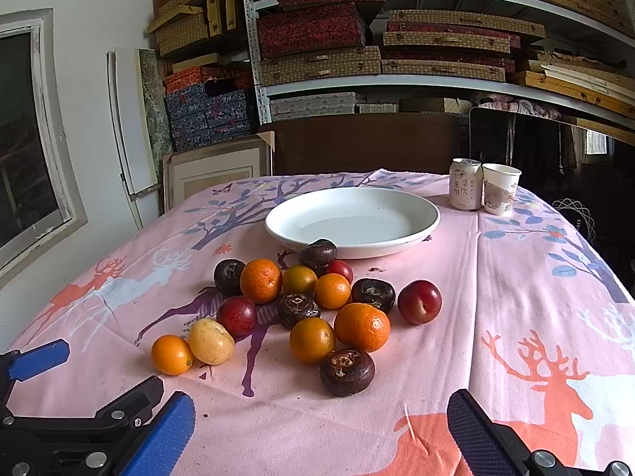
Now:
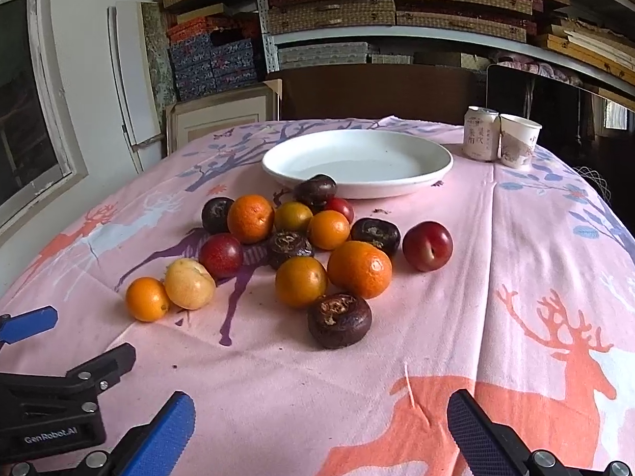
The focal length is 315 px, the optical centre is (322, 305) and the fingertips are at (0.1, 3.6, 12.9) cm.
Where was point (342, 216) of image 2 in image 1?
[343, 278]
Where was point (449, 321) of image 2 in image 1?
[440, 367]
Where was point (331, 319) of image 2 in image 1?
[341, 371]
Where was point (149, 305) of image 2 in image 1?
[174, 360]
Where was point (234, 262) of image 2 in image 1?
[250, 322]
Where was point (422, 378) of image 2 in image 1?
[419, 417]
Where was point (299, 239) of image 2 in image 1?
[306, 300]
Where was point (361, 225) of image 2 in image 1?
[360, 286]
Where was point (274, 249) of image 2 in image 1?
[285, 310]
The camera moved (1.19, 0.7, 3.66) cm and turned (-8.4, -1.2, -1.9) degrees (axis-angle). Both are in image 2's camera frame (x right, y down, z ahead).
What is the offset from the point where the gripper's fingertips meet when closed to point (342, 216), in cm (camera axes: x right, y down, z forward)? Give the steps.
In image 1: (343, 278)
Lens distortion: too large to triangulate
Depth by eye ≈ 26.8 cm
Right of the camera ≈ 1.8 cm
Down from the camera ≈ -7.8 cm
From the fingertips = (right, down, depth) − fingertips = (1.8, -7.8, 26.8) − (0.1, 3.6, 12.9) = (1.7, -11.4, 13.9) cm
If I closed now, would that point be between the fingertips? no
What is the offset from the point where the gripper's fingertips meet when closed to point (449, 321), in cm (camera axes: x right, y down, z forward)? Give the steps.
In image 1: (440, 367)
Lens distortion: small
Without the rotation = (440, 367) rotated by (8.4, 1.2, 1.9) degrees = (444, 324)
Shift in x = 444 − 449 = -5 px, too small to triangulate
Depth by eye ≈ 20.3 cm
Right of the camera ≈ 8.7 cm
Down from the camera ≈ 1.1 cm
From the fingertips = (right, down, depth) − fingertips = (8.7, 1.1, 20.3) − (0.1, 3.6, 12.9) = (8.6, -2.5, 7.4) cm
If I closed now, would that point be between the fingertips? no
